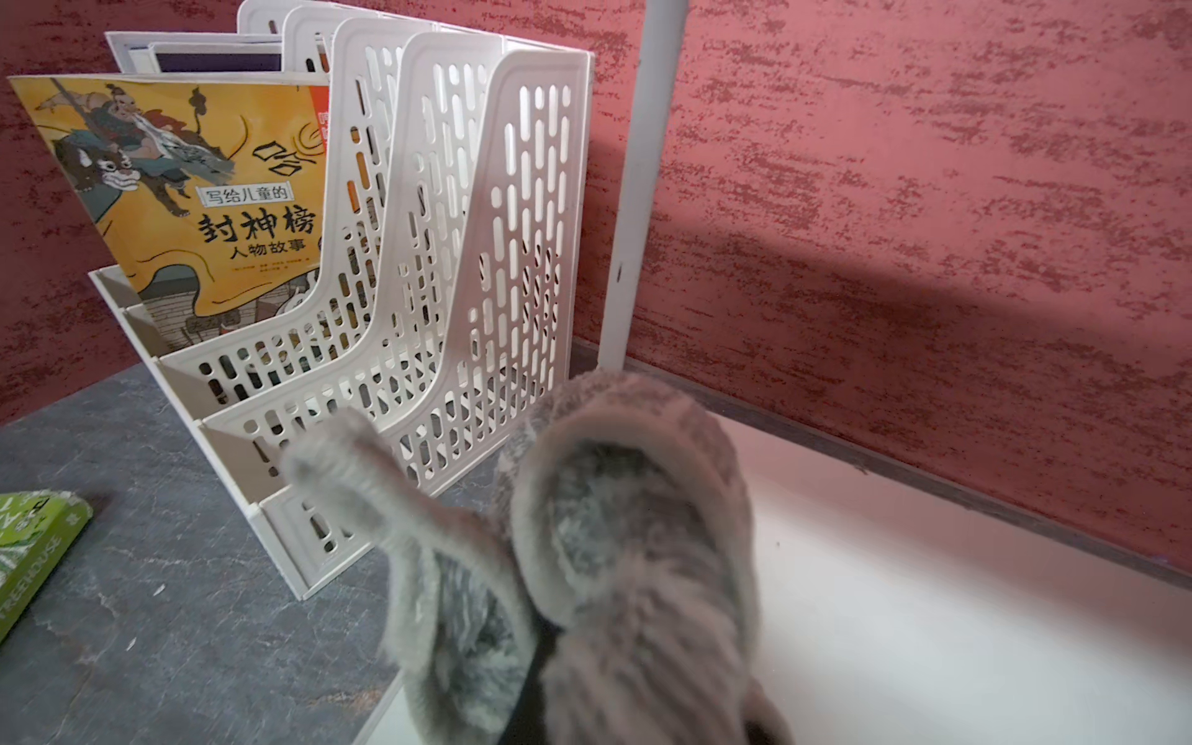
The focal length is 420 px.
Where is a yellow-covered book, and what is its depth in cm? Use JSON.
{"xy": [192, 164], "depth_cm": 28.7}
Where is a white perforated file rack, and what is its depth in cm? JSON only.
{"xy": [428, 332], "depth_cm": 35.9}
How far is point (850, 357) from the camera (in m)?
0.41
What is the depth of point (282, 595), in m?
0.27
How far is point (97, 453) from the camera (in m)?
0.33
